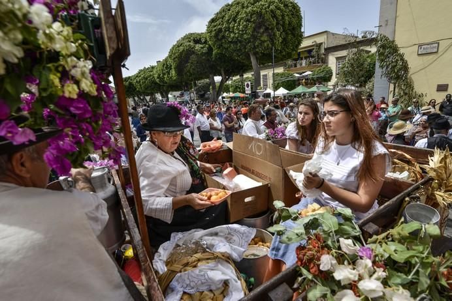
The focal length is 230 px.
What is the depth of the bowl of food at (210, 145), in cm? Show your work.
Endpoints: (200, 150), (223, 142)
True size ≈ 36.9 cm
Size in pixels = √((223 - 200)² + (150 - 142)²) = 24 px
Distance = focal length × true size / size in pixels = 230 × 36.9 / 24 = 353.6 cm
